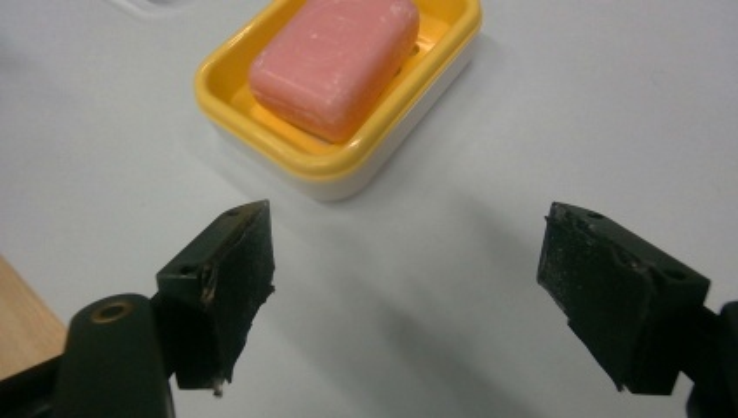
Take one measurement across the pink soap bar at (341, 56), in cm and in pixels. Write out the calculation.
Actual span ~ 5.4 cm
Edge pixels: (290, 22), (385, 86)
Span in the image = sqrt((385 - 290)**2 + (86 - 22)**2) = 115 px
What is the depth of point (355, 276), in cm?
16.5
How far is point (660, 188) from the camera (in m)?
0.171
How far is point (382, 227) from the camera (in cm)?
17.3
